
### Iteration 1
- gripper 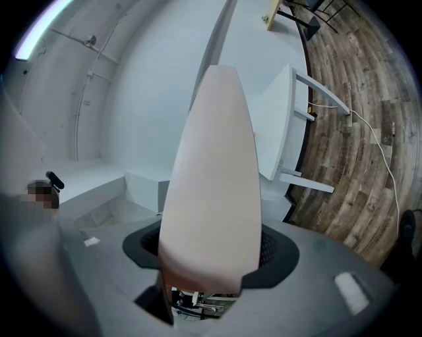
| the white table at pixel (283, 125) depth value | 0.486 meters |
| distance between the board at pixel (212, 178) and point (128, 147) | 1.588 meters |
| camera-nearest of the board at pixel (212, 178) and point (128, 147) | The board at pixel (212, 178) |

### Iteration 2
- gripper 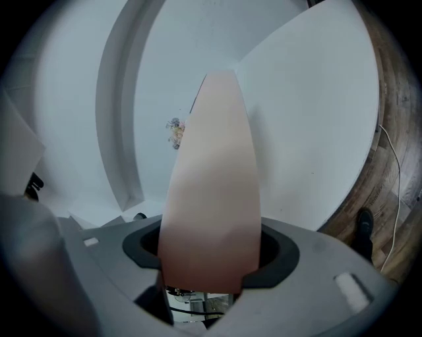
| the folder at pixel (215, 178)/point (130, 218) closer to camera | The folder at pixel (215, 178) |
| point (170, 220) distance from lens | 0.065 meters |
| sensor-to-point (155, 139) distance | 0.580 meters |
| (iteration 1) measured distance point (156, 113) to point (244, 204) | 1.304 meters |
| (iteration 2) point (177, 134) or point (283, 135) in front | Point (283, 135) |
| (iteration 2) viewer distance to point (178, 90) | 0.463 meters |
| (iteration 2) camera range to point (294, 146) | 0.157 meters |
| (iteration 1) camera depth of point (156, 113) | 0.988 meters |
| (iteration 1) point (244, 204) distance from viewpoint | 0.069 meters |
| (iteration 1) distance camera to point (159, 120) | 1.006 meters |
